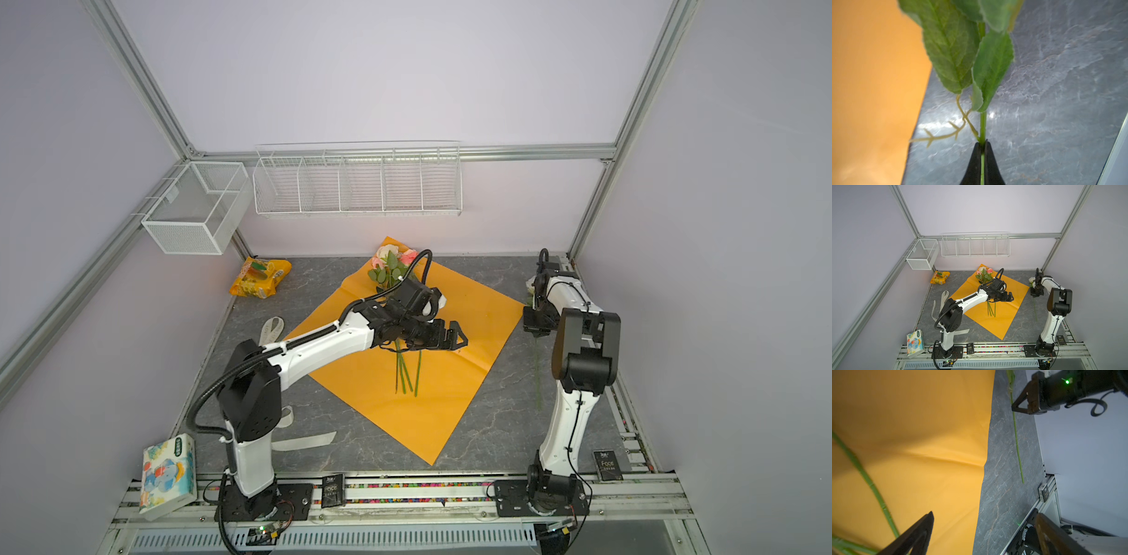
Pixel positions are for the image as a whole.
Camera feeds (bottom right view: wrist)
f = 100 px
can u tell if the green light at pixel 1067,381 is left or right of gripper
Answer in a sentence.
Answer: For alignment with the green light at pixel 1067,381, the direction of travel is right.
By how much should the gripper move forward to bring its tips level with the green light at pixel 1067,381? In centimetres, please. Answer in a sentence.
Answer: To be level with the green light at pixel 1067,381, the gripper must still advance 14.9 cm.
